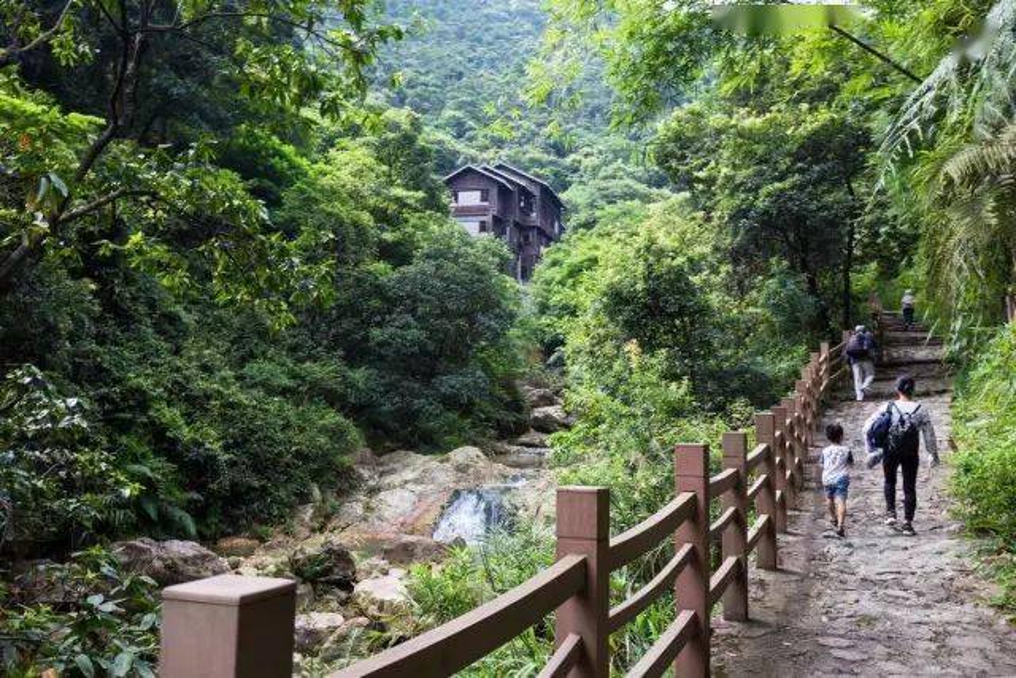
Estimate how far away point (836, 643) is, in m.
5.10
